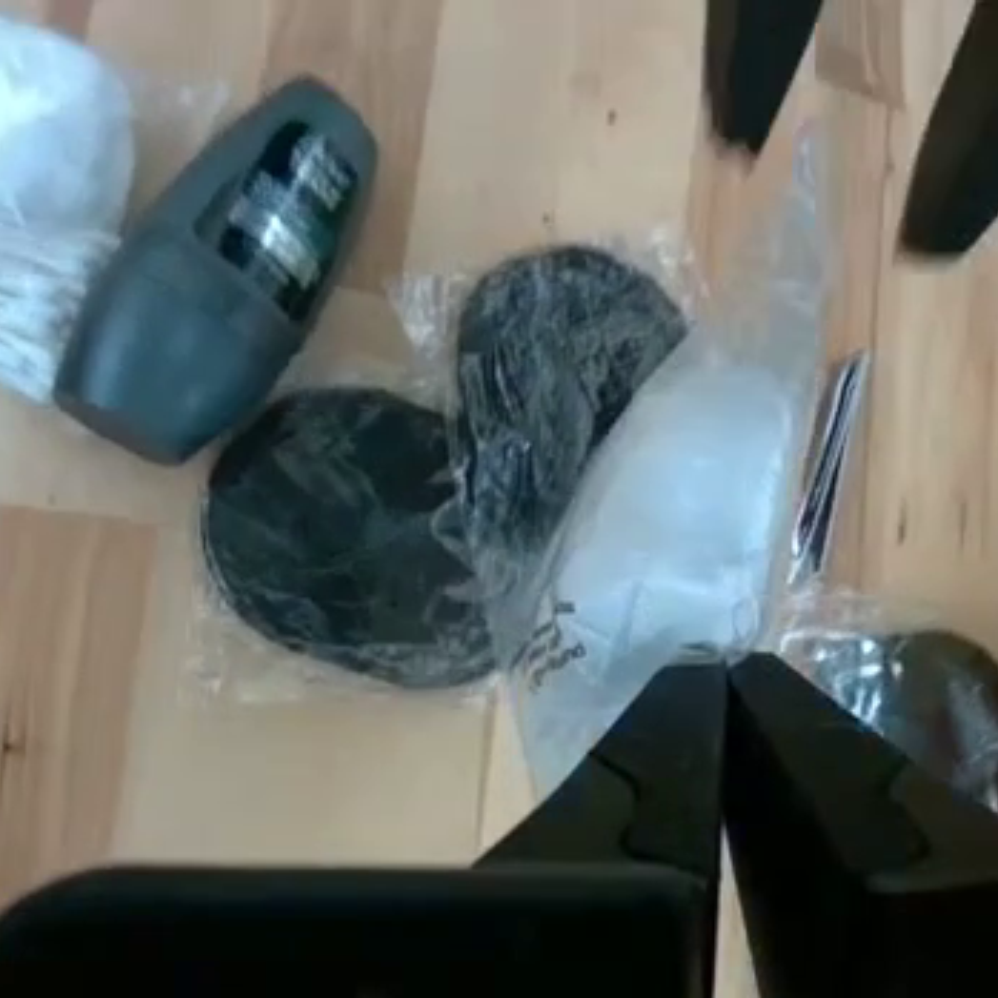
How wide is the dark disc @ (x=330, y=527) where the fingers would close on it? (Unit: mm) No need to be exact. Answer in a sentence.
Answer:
The real-world width of the dark disc @ (x=330, y=527) is close to 63mm.
